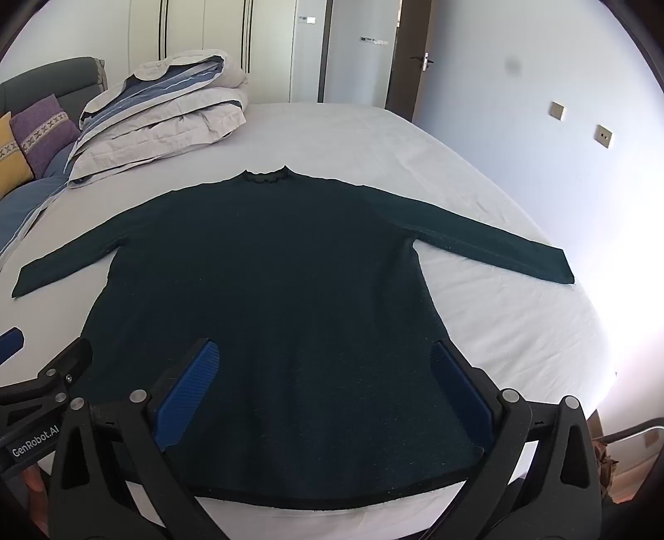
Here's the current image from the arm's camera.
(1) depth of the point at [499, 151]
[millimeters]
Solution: 1404
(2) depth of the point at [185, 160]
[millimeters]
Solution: 665
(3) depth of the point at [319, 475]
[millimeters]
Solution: 168
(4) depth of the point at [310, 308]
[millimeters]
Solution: 308
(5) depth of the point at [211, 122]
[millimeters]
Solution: 675
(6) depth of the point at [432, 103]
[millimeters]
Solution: 1873
